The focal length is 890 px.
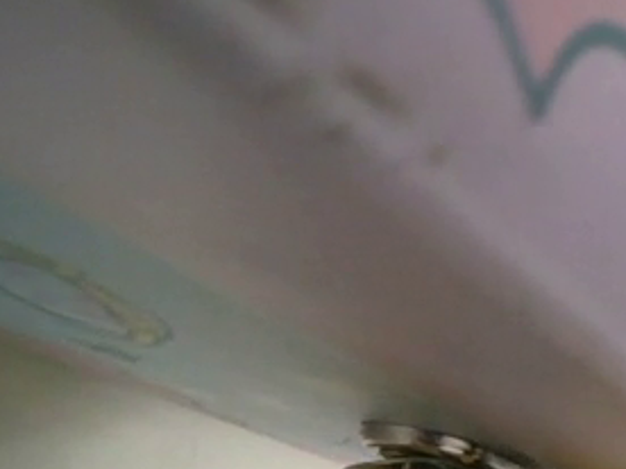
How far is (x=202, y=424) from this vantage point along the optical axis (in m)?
0.12

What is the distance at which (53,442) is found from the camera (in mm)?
109

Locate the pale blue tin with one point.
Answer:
[400, 53]

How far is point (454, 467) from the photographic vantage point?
0.256ft

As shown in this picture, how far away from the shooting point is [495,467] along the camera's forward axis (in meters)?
0.08
